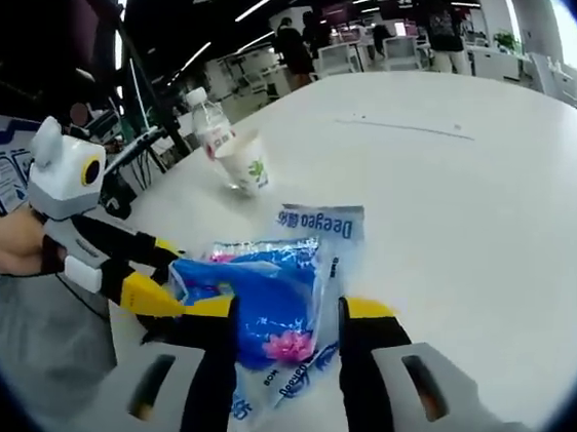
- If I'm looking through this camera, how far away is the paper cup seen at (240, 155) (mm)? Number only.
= 272
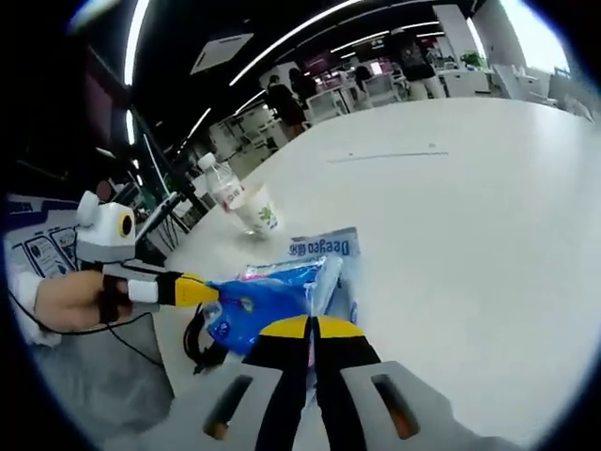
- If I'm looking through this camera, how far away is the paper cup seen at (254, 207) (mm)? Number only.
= 302
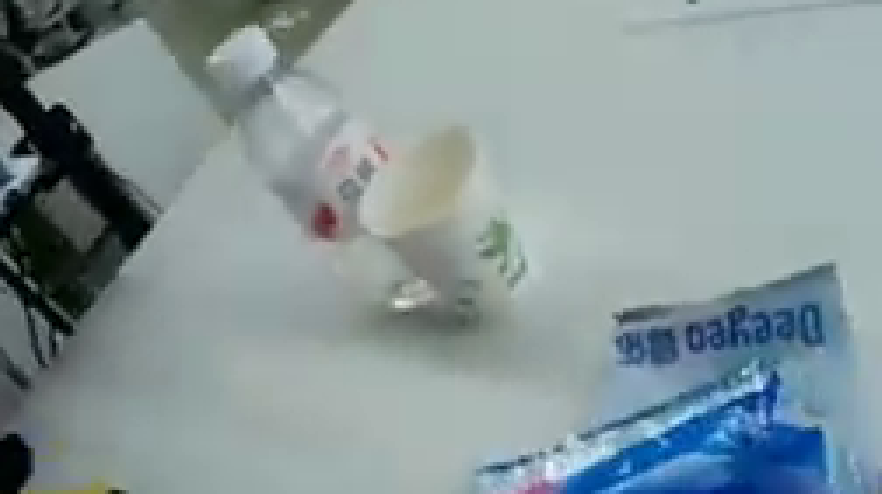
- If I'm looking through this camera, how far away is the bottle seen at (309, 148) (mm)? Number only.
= 359
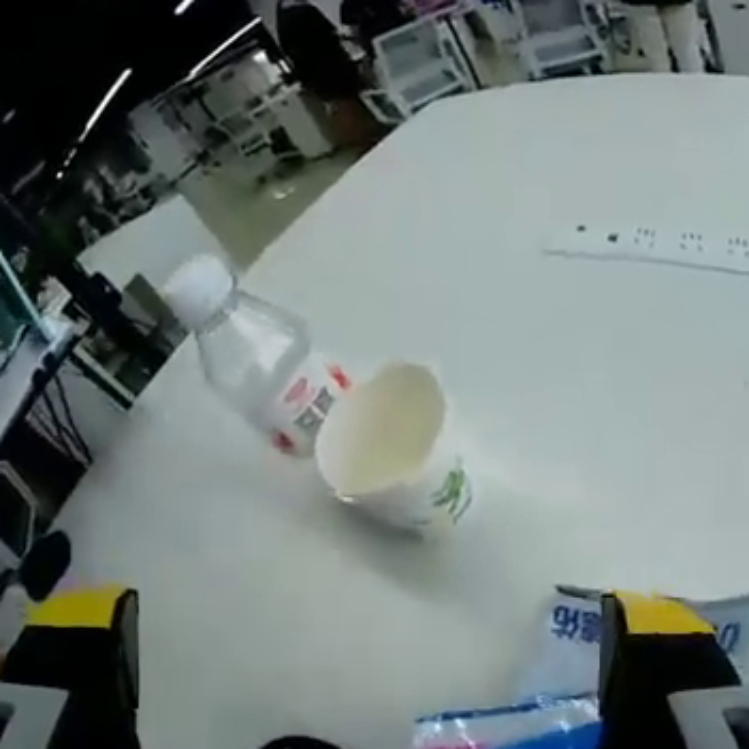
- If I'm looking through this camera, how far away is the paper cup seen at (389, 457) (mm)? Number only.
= 202
